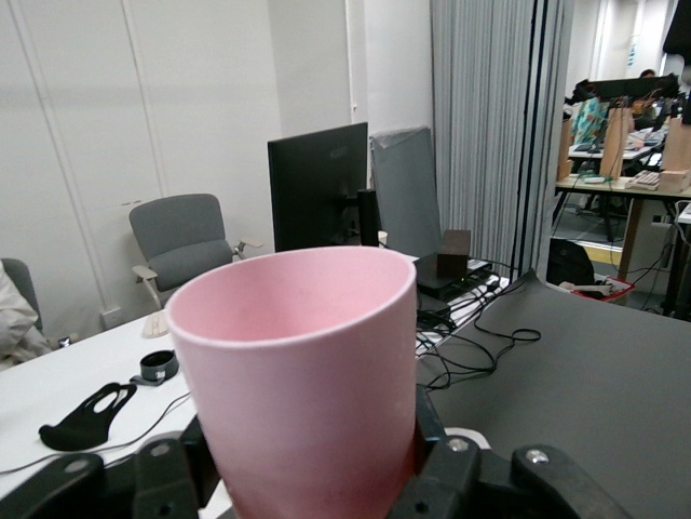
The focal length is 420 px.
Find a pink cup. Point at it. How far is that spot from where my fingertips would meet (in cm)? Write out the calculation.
Where the fingertips would meet: pixel (322, 422), depth: about 16.4 cm
Pink cup: pixel (297, 378), depth: about 8.8 cm
Ahead = object depth - fingertip depth = 8.8 - 16.4 = -7.6 cm
Right of the fingertips: about 0.0 cm
Down from the fingertips: about -3.8 cm
Straight-line distance = sqrt(ahead^2 + right^2 + down^2) = sqrt((-7.6)^2 + 0.0^2 + (-3.8)^2) = 8.5 cm
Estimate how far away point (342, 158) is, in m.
0.950
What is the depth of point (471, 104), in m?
2.303
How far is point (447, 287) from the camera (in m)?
1.107
